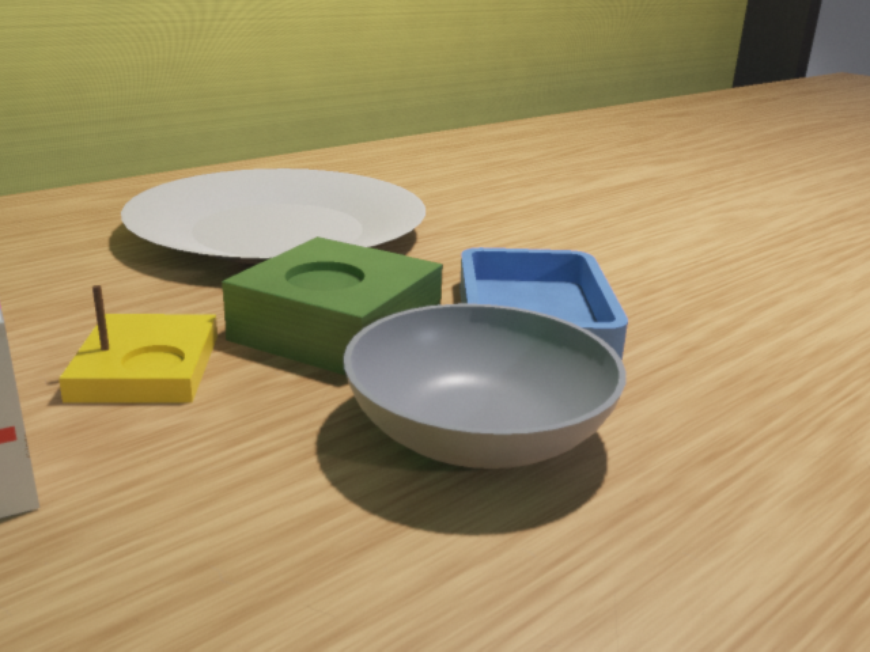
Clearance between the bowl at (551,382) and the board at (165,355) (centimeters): 8 centimetres
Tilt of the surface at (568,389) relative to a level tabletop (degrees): 42°
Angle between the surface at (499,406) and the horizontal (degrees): 0°
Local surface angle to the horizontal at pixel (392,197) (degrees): 22°
